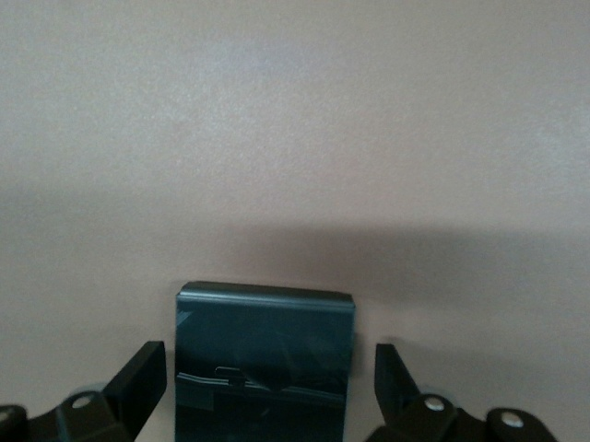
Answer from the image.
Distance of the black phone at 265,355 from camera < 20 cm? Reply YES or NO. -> YES
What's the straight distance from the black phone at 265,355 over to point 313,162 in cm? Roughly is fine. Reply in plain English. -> The black phone at 265,355 and point 313,162 are 8 cm apart.
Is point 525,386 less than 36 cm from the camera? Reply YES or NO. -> YES
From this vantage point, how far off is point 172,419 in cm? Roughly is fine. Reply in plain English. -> The photo places point 172,419 at a depth of 16 cm.
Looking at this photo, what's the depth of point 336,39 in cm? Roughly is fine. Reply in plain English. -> In this image, the depth of point 336,39 is roughly 14 cm.
